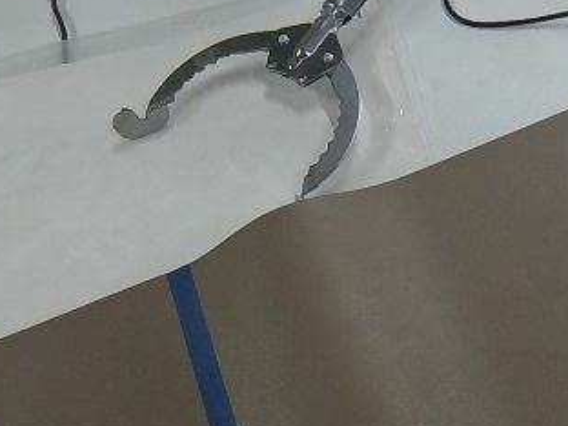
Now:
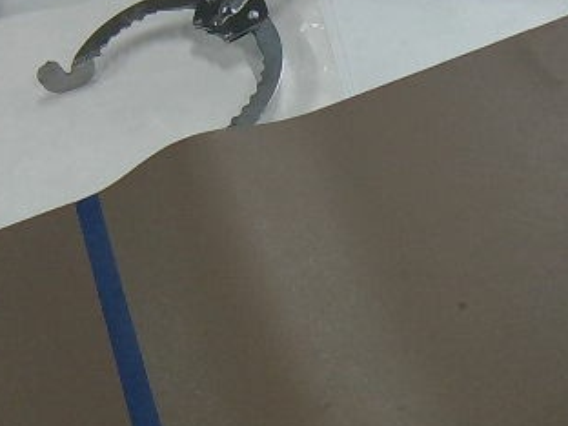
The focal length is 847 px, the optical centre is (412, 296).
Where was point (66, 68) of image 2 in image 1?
[140, 114]
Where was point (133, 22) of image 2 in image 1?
[207, 66]
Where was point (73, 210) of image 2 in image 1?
[165, 282]
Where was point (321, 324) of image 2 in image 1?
[426, 409]
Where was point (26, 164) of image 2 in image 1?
[104, 215]
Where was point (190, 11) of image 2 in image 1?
[263, 54]
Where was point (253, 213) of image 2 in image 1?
[350, 287]
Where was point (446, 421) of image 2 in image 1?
out of view
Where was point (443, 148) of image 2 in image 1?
[544, 215]
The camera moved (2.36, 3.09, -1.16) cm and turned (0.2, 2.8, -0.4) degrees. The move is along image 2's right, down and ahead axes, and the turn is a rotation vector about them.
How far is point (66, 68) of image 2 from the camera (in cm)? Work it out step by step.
Match in image 1: (140, 114)
Lens distortion: small
Without the rotation = (140, 114) rotated by (-0.2, -2.8, 0.4) degrees = (95, 112)
Disparity in y = 112 - 68 = 44 px
Pixels from centre = 112 - 296 = -184 px
Depth = (focal length · move down - pixels from centre · move ahead) / disparity = (847 · 3.09 - (-184) · (-1.16)) / 44 = (2617.23 - 213.44) / 44 = 2403.79 / 44 = 54.6 cm
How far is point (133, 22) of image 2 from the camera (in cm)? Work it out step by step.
Match in image 1: (207, 66)
Lens distortion: small
Without the rotation = (207, 66) rotated by (-0.2, -2.8, 0.4) degrees = (164, 65)
Disparity in y = 65 - 22 = 43 px
Pixels from centre = 65 - 296 = -231 px
Depth = (focal length · move down - pixels from centre · move ahead) / disparity = (847 · 3.09 - (-231) · (-1.16)) / 43 = (2617.23 - 267.96) / 43 = 2349.27 / 43 = 54.6 cm
